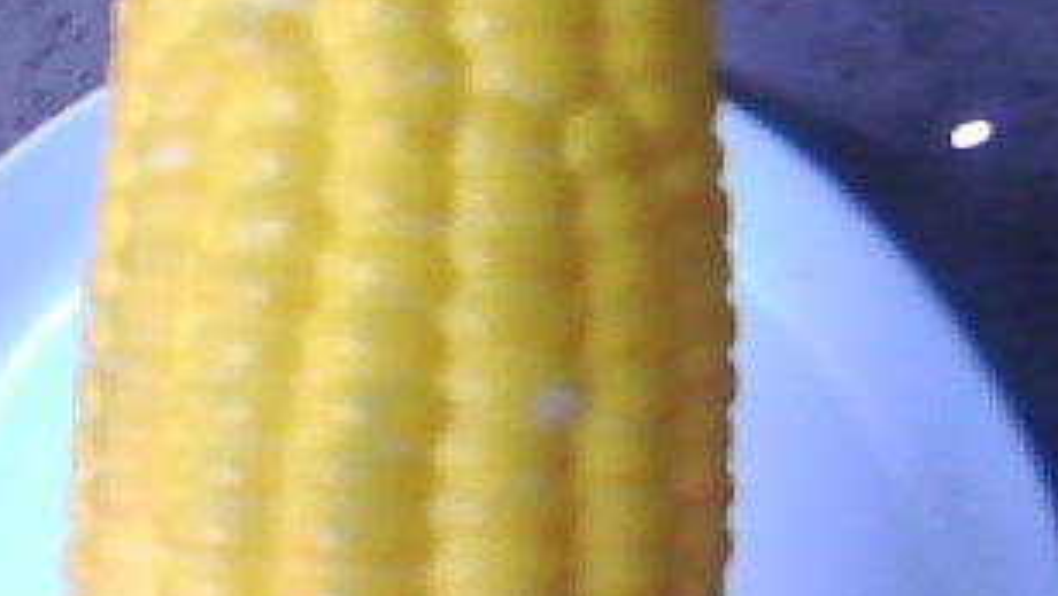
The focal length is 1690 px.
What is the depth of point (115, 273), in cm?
10.2
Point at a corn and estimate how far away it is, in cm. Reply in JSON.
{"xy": [398, 559], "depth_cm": 8.9}
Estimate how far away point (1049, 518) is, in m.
0.173
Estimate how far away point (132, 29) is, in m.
0.106
